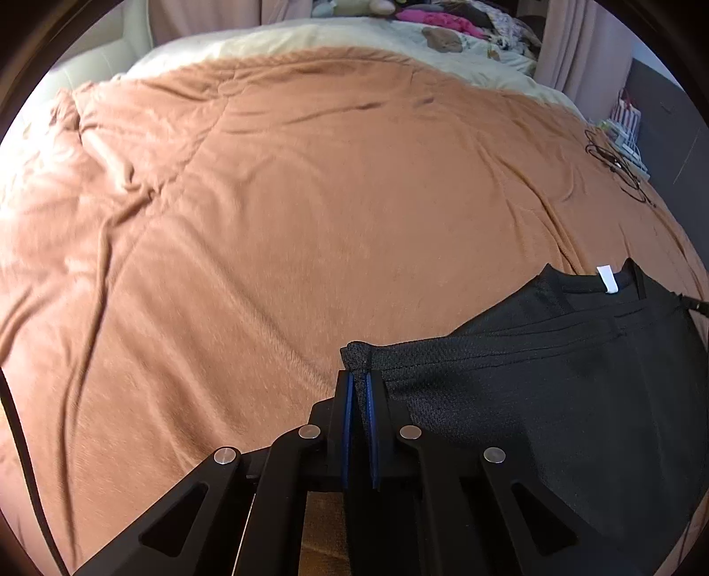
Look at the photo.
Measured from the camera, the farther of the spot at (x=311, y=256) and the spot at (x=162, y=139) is the spot at (x=162, y=139).
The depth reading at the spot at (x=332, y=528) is 8.8cm.
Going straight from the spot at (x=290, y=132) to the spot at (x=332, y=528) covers 37.0cm.
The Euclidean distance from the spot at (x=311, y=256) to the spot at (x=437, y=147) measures 22.0cm.
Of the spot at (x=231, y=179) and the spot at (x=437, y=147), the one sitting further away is the spot at (x=437, y=147).
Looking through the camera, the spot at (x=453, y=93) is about 38.8cm away.
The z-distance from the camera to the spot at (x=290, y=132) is 27.9cm.
